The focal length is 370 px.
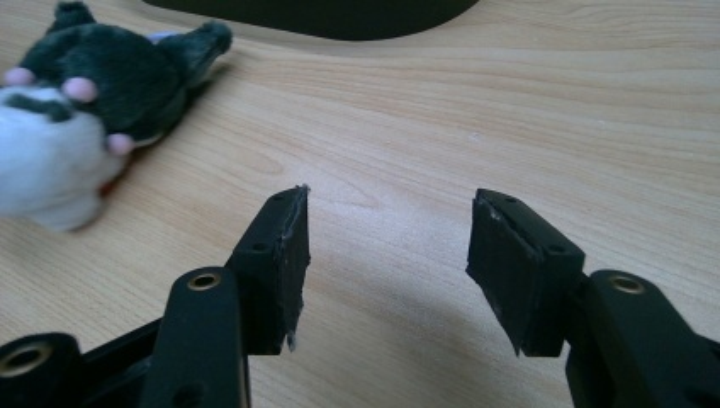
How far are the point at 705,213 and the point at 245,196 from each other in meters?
0.178

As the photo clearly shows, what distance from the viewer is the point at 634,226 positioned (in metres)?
0.132

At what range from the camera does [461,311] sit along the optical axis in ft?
0.411

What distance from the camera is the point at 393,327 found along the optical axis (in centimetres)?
12.6

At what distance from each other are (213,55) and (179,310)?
0.567ft

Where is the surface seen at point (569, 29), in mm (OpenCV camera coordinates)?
(111, -92, 193)

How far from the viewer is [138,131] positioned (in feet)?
0.565

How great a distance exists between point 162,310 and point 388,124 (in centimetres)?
12.3

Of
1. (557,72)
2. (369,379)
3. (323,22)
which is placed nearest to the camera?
(369,379)

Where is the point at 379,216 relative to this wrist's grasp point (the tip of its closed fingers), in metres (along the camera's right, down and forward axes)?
(-0.001, -0.001, 0.037)

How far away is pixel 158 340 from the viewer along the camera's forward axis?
54 mm

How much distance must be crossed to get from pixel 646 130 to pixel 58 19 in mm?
286

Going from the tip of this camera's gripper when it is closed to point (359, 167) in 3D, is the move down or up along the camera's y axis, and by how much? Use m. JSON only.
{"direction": "up", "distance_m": 0.023}

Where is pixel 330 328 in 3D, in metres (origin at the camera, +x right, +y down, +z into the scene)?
(-0.010, 0.044, 0.128)

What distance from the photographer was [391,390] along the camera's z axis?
11.5 centimetres

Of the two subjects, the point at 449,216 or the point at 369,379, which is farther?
the point at 449,216

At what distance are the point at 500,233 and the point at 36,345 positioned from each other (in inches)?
3.47

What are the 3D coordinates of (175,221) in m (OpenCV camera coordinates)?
(-0.081, 0.008, 0.162)

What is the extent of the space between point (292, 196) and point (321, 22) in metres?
0.153

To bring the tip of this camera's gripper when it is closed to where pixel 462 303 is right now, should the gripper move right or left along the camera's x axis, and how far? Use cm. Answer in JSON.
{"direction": "right", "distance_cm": 2.7}

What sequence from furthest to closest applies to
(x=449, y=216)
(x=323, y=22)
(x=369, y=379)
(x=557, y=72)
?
(x=323, y=22)
(x=557, y=72)
(x=449, y=216)
(x=369, y=379)

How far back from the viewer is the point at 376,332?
0.412 ft

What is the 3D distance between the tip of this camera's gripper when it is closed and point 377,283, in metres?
0.032

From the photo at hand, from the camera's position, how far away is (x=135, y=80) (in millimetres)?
166

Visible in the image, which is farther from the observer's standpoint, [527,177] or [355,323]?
[527,177]

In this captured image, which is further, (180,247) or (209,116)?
(209,116)

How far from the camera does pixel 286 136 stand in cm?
18.1
